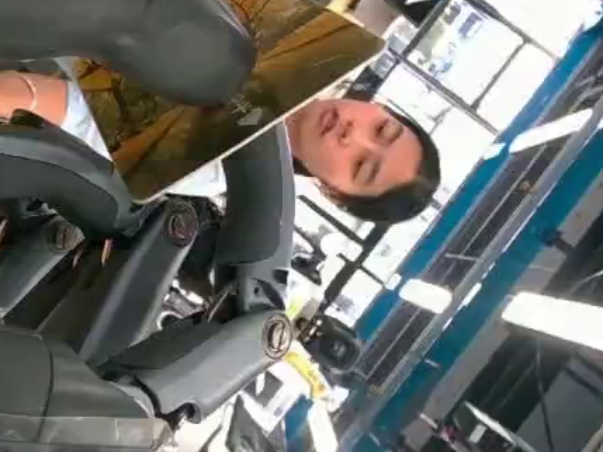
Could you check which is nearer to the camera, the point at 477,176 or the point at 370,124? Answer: the point at 370,124
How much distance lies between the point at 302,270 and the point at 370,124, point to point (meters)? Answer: ~1.26 m
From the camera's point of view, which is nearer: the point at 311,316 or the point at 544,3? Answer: the point at 311,316
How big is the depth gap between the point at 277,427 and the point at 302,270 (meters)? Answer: ~3.00 m
